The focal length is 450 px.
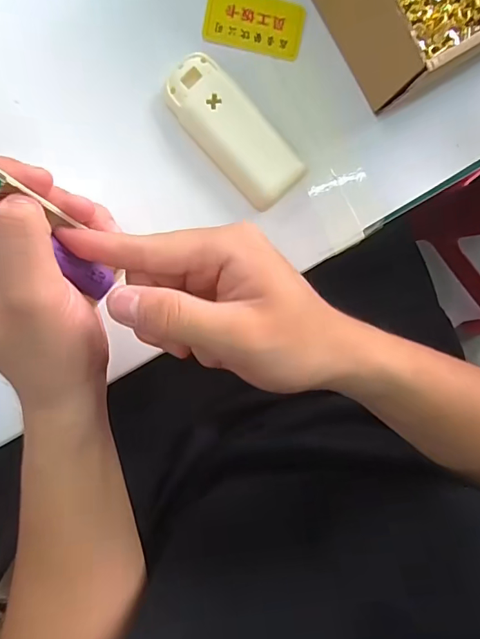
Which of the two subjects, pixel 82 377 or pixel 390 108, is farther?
pixel 390 108

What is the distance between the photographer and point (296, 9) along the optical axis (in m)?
0.303

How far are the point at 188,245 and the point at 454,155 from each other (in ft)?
0.741

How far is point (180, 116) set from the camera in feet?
0.972

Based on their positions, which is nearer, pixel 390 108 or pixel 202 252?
pixel 202 252

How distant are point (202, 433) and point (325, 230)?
232 millimetres

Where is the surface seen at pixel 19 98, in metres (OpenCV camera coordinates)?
(-0.142, -0.142, 0.287)

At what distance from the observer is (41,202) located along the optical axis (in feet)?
0.681

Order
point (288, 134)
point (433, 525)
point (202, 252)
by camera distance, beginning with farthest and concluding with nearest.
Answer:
point (288, 134) → point (433, 525) → point (202, 252)

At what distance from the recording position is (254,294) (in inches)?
7.91

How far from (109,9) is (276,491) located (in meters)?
0.366

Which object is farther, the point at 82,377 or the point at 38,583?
the point at 38,583

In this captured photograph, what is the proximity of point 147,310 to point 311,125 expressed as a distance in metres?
0.198

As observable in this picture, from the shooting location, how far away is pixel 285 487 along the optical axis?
1.181 feet

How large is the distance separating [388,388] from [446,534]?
0.293 feet

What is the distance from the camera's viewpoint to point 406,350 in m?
0.247

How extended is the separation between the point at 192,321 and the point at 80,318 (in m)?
0.055

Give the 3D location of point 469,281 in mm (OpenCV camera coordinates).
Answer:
(482, -81, 958)

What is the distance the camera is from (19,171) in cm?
19.9

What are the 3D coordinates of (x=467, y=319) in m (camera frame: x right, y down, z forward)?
(0.515, 0.000, 1.033)

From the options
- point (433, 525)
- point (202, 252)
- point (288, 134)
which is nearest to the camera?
point (202, 252)

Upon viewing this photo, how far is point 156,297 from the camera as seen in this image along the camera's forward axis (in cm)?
19.3

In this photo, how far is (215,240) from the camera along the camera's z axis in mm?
205
